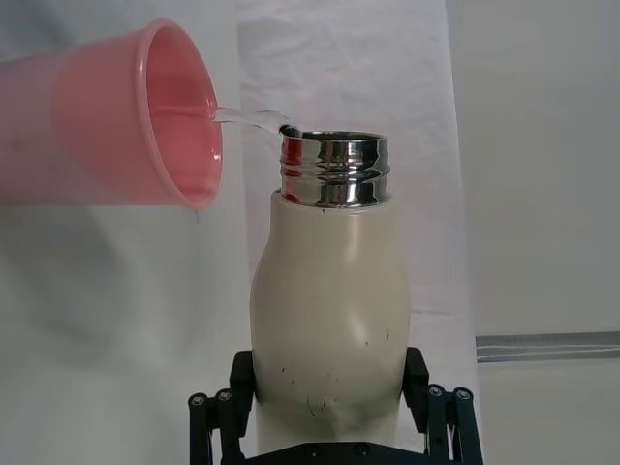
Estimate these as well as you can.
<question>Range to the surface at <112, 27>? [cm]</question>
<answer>24.3 centimetres</answer>
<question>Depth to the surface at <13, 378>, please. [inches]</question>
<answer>6.1 inches</answer>
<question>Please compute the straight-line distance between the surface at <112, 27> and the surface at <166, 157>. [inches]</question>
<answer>5.4 inches</answer>
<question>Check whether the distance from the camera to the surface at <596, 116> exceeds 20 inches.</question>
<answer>yes</answer>
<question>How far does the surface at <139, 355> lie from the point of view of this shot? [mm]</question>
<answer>245 millimetres</answer>
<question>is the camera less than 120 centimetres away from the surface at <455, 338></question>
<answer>yes</answer>
